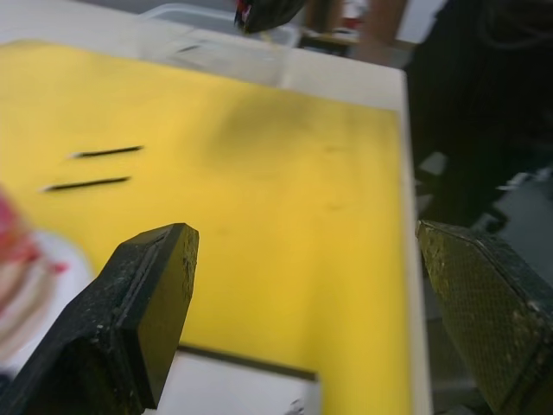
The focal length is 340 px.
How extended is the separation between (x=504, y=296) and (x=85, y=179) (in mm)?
290

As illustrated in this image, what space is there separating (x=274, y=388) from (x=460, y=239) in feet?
0.39

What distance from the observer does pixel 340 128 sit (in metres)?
0.38

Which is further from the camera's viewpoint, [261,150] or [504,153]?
[504,153]

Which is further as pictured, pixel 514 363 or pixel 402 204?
pixel 402 204

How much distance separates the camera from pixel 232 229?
24.3 cm

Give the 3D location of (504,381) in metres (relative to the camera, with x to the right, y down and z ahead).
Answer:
(0.043, 0.033, 0.064)

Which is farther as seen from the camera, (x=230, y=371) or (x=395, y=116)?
(x=395, y=116)

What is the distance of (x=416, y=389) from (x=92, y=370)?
168 mm

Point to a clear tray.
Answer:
(216, 47)

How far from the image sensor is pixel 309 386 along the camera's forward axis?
161 millimetres

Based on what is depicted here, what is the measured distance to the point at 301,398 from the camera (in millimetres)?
156

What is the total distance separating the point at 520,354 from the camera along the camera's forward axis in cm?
6.0

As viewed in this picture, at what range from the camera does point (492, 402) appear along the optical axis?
67 millimetres

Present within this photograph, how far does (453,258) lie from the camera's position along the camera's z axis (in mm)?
82

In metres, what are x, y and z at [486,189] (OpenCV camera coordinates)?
(0.533, -0.050, 0.858)

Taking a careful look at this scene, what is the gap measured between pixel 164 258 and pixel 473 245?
6.7 cm

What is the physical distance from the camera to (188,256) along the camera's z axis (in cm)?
9.3
